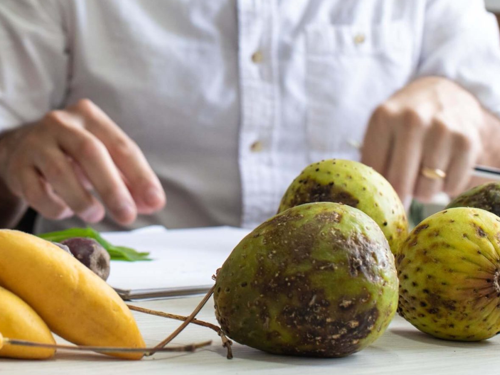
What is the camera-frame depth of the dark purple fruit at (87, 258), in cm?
69.7
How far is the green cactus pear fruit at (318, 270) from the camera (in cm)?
53.7
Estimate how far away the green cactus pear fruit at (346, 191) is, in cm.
67.6
